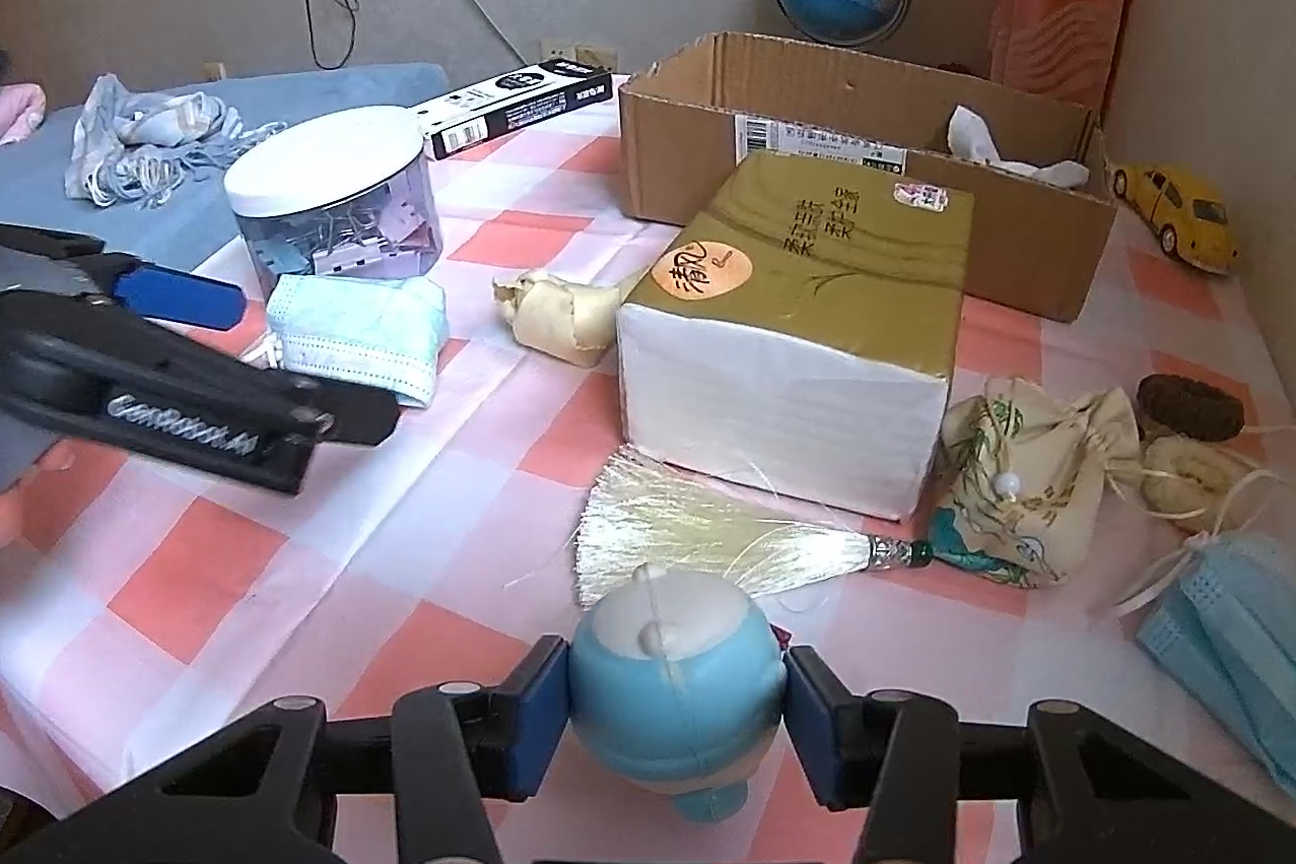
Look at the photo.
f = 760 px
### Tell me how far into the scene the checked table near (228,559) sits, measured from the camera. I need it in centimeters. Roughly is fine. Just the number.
23

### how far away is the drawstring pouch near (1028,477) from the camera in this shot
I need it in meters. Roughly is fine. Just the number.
0.21

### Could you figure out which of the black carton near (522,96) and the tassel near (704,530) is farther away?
black carton

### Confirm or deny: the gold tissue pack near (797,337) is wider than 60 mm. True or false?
true

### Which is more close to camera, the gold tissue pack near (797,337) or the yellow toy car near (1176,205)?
gold tissue pack

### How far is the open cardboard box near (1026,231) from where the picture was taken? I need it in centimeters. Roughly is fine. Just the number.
29

